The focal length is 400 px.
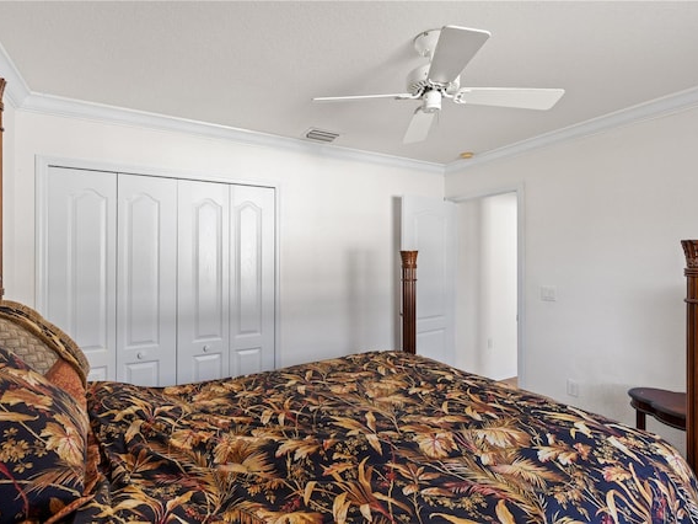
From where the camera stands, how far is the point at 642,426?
2.45m

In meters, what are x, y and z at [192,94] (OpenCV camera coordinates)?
(-0.97, -1.03, 2.43)

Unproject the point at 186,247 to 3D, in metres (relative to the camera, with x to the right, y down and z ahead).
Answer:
(-1.22, -0.11, 2.96)

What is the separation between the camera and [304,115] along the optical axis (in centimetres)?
279

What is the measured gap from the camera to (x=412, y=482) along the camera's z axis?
1020 mm

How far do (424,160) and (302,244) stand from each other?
1.58 m

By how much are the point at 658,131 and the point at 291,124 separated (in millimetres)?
2495

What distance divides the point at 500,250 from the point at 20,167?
4592mm

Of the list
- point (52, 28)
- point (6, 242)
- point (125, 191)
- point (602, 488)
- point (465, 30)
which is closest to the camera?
point (602, 488)

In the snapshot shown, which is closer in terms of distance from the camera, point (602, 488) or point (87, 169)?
point (602, 488)

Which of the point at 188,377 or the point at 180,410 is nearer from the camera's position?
the point at 180,410

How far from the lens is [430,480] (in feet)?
3.40

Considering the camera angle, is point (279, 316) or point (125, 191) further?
point (279, 316)

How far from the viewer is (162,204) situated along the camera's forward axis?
286 cm

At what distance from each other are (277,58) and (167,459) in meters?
1.84

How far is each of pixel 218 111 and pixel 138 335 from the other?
166 centimetres

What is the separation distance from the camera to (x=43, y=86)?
2.28 meters

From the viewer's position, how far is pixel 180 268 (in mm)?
2935

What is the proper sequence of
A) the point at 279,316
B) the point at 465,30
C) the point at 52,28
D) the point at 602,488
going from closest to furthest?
1. the point at 602,488
2. the point at 465,30
3. the point at 52,28
4. the point at 279,316

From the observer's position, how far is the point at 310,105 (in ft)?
8.61

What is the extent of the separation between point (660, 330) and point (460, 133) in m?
1.95

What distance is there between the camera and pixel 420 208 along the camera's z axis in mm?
3902

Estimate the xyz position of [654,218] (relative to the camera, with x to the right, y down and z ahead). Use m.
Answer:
(2.03, -0.29, 2.70)
